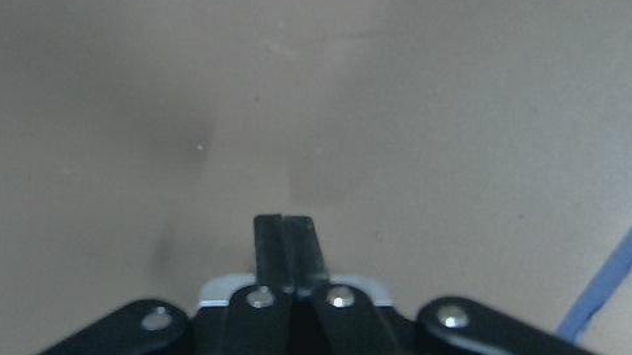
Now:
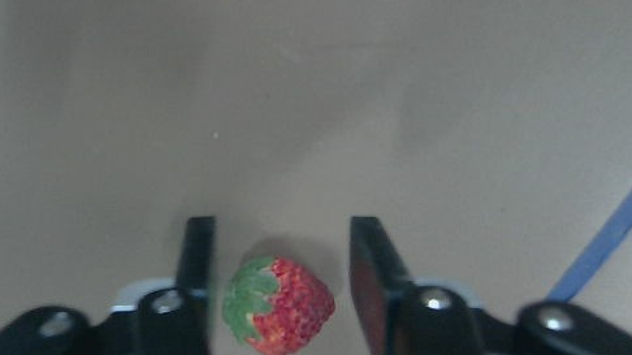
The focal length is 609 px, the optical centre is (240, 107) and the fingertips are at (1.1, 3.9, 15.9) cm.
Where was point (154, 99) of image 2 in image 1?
[128, 108]
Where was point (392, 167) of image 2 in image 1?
[400, 173]
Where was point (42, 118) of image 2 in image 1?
out of view
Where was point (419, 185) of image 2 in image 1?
[431, 192]
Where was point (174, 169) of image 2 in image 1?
[156, 189]
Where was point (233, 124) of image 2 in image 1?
[220, 133]
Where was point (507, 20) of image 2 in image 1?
out of view
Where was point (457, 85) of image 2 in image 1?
[468, 77]
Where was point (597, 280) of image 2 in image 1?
[623, 290]
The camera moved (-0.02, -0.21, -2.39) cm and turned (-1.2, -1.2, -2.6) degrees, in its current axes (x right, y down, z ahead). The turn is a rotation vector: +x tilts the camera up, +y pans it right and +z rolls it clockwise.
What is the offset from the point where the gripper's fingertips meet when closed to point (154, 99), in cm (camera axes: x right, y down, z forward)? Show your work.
In image 1: (128, 108)
Lens distortion: small
Corrected for the turn = (128, 108) rotated by (1.2, 1.2, 2.6) degrees = (141, 90)
Disparity in x = 141 - 154 = -13 px
Pixels from centre = 141 - 240 = -99 px
Depth = (focal length * move right - pixels from centre * move ahead) / disparity = (609 * (-0.02) - (-99) * (-2.39)) / (-13) = (-12.18 - 236.61) / (-13) = -248.79 / (-13) = 19.1 cm
Right of the camera = (x - centre x) * depth / focal length = (154 - 240) * 19.1 / 609 = -2.7 cm
Down from the camera = (y - centre y) * depth / focal length = (99 - 107) * 19.1 / 609 = -0.3 cm
Offset = (right, down, depth) - fingertips = (-2.7, -0.3, 19.1) - (1.1, 3.9, 15.9) = (-3.8, -4.2, 3.2) cm
Between the fingers? no
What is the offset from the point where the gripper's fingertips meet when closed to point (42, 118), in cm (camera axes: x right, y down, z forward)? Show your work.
In image 1: out of view, so can't triangulate
Depth by eye ≈ 19.0 cm
Right of the camera = (x - centre x) * depth / focal length = (42 - 240) * 19.0 / 609 = -6.2 cm
Down from the camera = (y - centre y) * depth / focal length = (118 - 107) * 19.0 / 609 = 0.3 cm
Offset = (right, down, depth) - fingertips = (-6.2, 0.3, 19.0) - (1.1, 3.9, 15.9) = (-7.3, -3.6, 3.1) cm
Between the fingers? no
